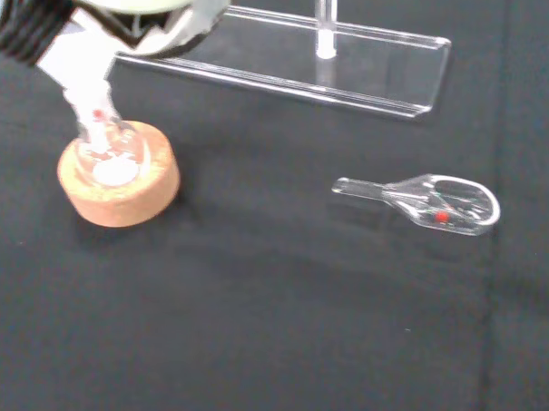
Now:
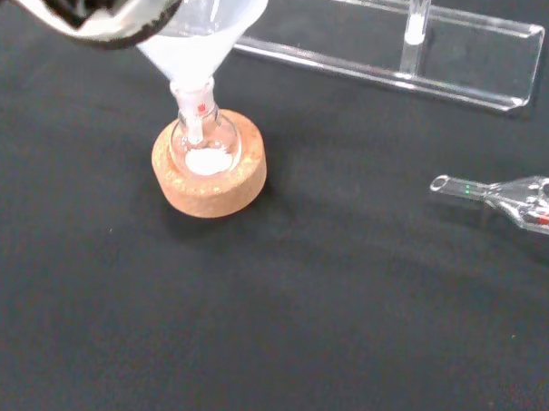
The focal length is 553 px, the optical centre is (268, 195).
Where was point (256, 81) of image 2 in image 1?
[175, 96]
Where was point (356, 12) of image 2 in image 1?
[275, 31]
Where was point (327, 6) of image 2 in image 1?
[248, 26]
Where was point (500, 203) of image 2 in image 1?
[397, 202]
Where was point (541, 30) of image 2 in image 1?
[447, 42]
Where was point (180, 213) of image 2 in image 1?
[90, 224]
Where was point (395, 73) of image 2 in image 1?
[309, 86]
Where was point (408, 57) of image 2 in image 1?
[322, 71]
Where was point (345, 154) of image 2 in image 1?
[256, 162]
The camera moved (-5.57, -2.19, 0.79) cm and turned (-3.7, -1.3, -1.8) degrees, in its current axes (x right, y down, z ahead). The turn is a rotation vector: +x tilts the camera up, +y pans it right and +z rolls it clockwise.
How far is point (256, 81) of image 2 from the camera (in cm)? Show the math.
Same point in image 1: (175, 96)
Lens distortion: small
Corrected for the turn = (175, 96) rotated by (3.7, 1.3, 1.8) degrees = (190, 56)
Parallax in x = 190 - 256 = -66 px
Pixels from centre = 190 - 268 = -78 px
Depth = (focal length * move right - pixels from centre * move ahead) / parallax = (553 * (-5.57) - (-78) * 0.79) / (-66) = (-3080.21 - (-61.62)) / (-66) = -3018.59 / (-66) = 45.7 cm
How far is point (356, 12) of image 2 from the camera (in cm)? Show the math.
Same point in image 1: (275, 31)
Lens distortion: small
Corrected for the turn = (275, 31) rotated by (3.7, 1.3, 1.8) degrees = (294, -8)
Parallax in x = 294 - 356 = -62 px
Pixels from centre = 294 - 268 = 26 px
Depth = (focal length * move right - pixels from centre * move ahead) / parallax = (553 * (-5.57) - 26 * 0.79) / (-62) = (-3080.21 - 20.54) / (-62) = -3100.75 / (-62) = 50.0 cm
